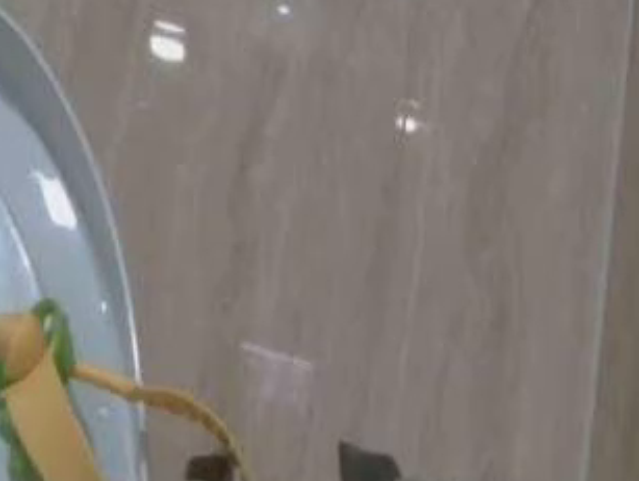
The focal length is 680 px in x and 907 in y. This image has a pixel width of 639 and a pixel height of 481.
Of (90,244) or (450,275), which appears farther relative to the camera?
(450,275)

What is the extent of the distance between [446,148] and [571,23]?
14.2 centimetres

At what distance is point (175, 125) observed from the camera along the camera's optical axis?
0.54 meters

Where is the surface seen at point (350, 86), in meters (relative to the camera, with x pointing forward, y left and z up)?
(0.561, -0.024, 0.094)

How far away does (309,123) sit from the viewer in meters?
0.55

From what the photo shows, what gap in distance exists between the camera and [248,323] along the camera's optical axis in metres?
0.51

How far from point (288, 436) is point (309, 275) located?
0.09m

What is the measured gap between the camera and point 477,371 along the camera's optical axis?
0.53m

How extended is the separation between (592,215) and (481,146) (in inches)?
3.87

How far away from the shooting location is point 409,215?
0.55m

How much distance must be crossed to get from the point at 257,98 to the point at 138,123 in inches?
3.80

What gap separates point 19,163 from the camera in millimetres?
263

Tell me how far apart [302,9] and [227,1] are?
0.06 metres

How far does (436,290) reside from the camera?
538 mm

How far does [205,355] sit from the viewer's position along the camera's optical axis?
0.51 m

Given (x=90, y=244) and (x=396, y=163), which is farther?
(x=396, y=163)

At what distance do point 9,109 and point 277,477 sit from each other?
0.29 meters

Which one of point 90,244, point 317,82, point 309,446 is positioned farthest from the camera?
point 317,82

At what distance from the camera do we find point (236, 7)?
0.56 metres

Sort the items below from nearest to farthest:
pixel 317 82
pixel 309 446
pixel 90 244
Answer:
pixel 90 244
pixel 309 446
pixel 317 82

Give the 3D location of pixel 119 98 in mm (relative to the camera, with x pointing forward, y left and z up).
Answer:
(534, 162, 85)

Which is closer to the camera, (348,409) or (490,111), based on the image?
(348,409)

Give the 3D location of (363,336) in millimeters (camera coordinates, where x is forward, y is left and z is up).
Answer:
(522, -32, -56)
